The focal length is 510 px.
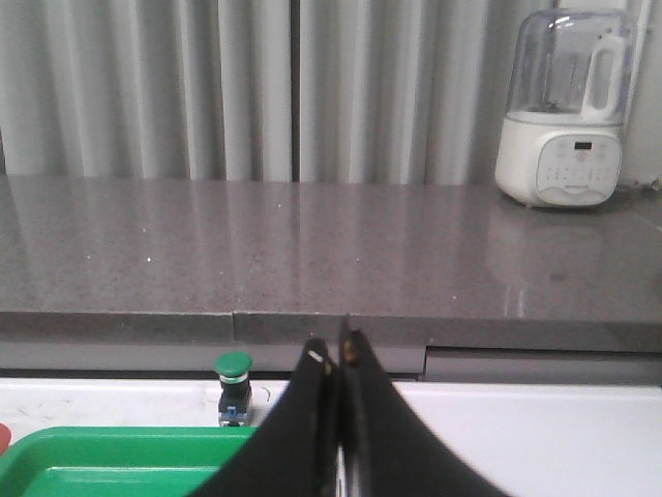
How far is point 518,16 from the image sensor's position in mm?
1030

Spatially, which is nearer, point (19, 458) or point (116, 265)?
point (19, 458)

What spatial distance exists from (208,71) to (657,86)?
0.925 m

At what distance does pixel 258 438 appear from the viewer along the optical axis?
0.075m

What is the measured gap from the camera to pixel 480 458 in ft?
1.667

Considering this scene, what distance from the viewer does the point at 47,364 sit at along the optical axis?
621 mm

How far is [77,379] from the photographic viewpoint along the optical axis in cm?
62.0

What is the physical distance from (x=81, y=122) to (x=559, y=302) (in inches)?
38.33

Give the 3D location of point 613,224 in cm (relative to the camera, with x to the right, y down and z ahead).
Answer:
(51.1, -2.2, 91.8)

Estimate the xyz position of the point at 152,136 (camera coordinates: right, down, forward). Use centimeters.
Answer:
(-37.5, -21.5, 109.6)

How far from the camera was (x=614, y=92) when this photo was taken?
0.906m

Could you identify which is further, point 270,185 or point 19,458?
point 270,185

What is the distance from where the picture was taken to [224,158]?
1.135 meters

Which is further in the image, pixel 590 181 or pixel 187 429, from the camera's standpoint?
pixel 590 181

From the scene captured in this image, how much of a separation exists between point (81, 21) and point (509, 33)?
854mm

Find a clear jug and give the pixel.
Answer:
(567, 114)

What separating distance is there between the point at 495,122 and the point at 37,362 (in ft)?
3.176

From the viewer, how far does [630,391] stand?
611mm
